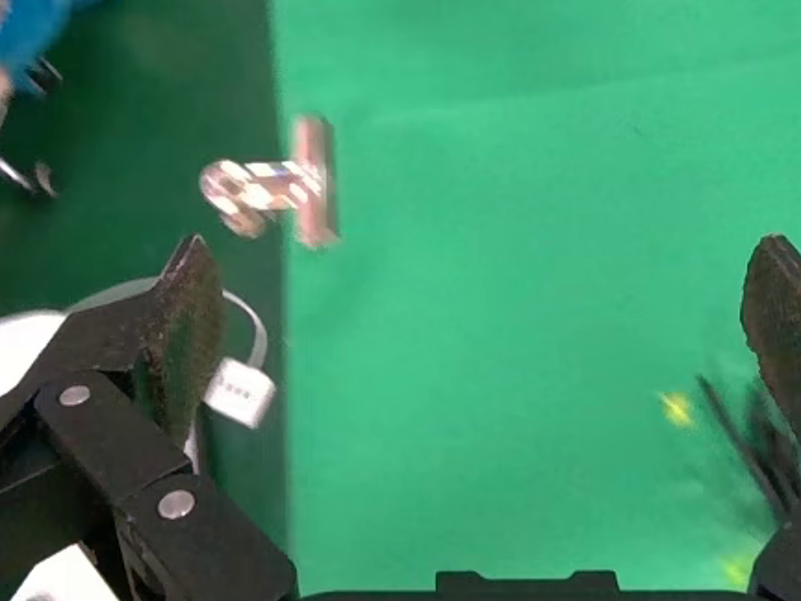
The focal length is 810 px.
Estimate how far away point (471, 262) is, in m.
0.395
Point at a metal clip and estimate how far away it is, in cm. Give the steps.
Location: (254, 190)
Opposite edges: (201, 188), (332, 180)
Span in the image = sqrt((332 - 201)^2 + (188 - 180)^2) = 131 px
Actual span: about 6.4 cm
Depth = focal length * actual span / span in the image = 810 * 6.4 / 131 = 39.6 cm
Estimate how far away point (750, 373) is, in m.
0.359
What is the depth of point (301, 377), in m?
0.379
